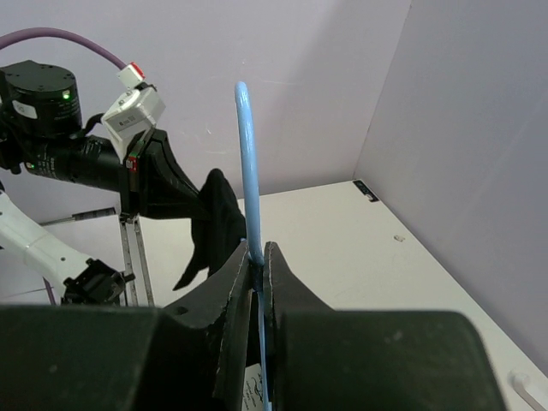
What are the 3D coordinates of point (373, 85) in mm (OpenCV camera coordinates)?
(277, -349, 928)

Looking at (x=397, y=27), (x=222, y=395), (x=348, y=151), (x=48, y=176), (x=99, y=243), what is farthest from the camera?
(x=348, y=151)

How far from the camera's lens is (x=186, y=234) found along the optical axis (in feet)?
2.75

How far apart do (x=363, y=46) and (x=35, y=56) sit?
70.8cm

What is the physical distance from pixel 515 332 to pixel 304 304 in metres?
0.87

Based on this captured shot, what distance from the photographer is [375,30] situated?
32.31 inches

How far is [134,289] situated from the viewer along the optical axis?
0.71 m

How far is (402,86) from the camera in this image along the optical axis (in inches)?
34.85

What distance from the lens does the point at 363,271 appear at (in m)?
0.82

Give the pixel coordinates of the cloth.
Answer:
[218, 218]

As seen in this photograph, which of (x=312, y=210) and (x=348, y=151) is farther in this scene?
(x=348, y=151)

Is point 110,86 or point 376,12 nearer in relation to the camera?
point 110,86

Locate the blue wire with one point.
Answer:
[249, 171]

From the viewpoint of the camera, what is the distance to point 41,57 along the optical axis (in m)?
0.59

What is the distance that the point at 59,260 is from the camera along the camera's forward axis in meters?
0.54

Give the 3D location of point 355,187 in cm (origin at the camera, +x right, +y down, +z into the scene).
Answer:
(26.2, -7.3, 107.7)

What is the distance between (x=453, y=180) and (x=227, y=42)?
0.61 m

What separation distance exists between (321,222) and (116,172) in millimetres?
652

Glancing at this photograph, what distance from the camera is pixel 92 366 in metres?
0.03
